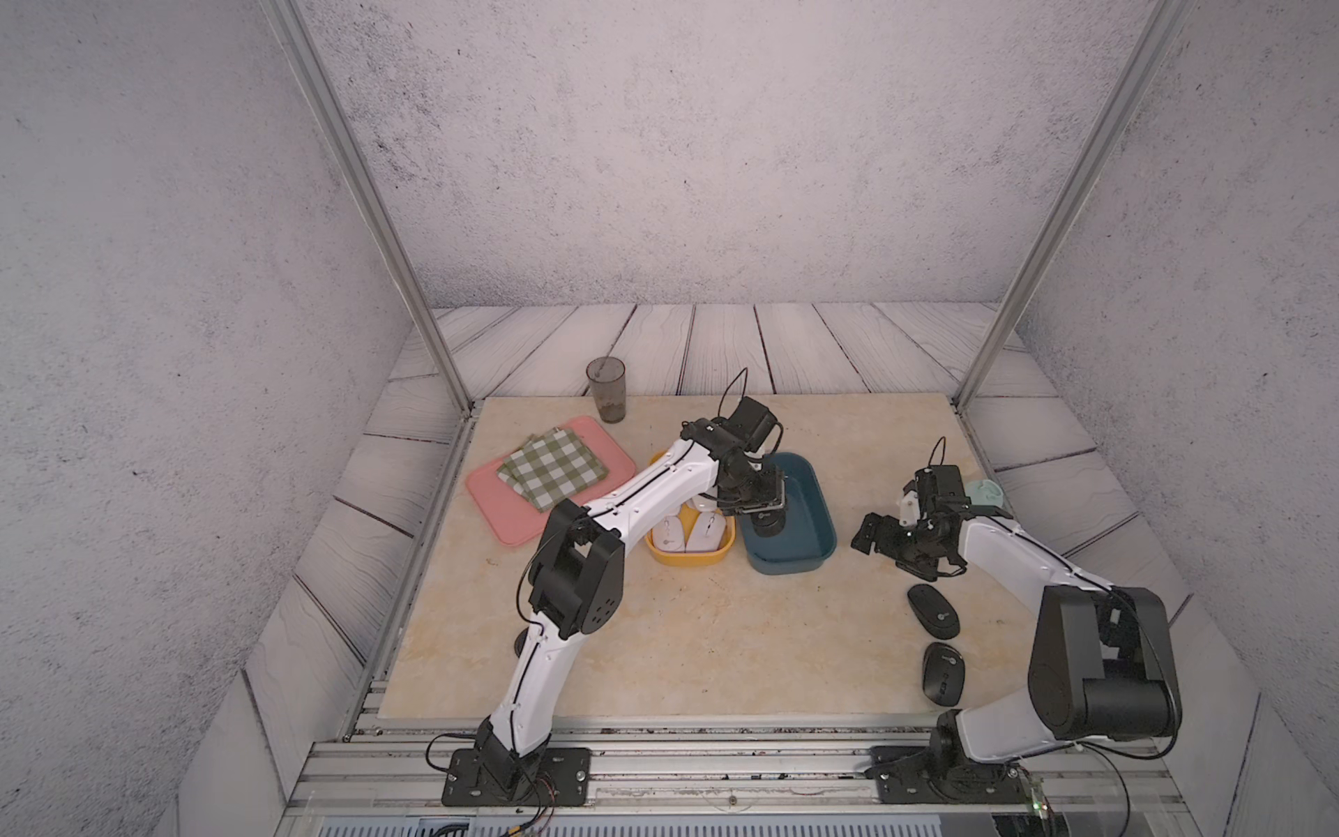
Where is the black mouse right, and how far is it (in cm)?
(943, 666), 82.4 cm
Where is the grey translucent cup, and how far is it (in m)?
(607, 374), 1.180 m
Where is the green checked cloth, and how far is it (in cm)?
(531, 471), 109.4 cm
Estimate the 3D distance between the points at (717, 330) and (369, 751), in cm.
94.9
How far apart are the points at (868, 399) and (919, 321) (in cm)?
21.4
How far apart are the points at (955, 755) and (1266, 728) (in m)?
0.355
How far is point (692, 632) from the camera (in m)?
0.891
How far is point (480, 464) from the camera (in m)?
1.128
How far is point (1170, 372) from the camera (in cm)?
73.2
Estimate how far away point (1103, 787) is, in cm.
74.5
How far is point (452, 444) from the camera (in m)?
1.224
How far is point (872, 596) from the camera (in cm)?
92.4
